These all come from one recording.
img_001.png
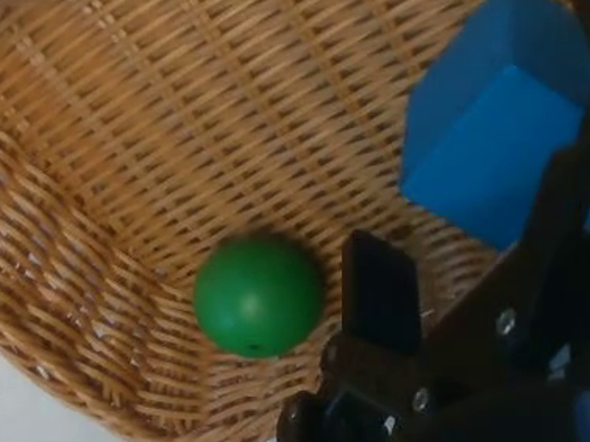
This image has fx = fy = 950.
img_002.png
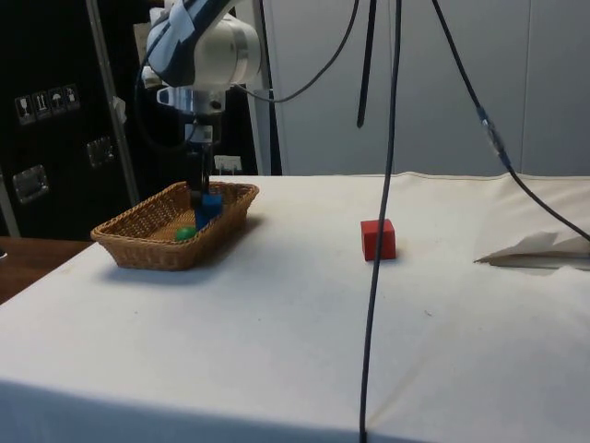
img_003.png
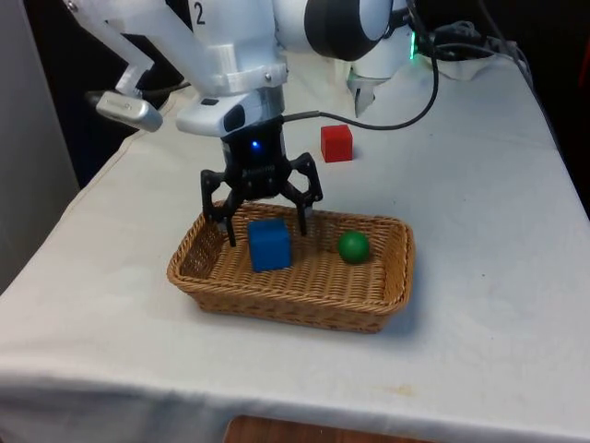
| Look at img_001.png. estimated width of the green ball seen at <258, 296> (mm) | 45 |
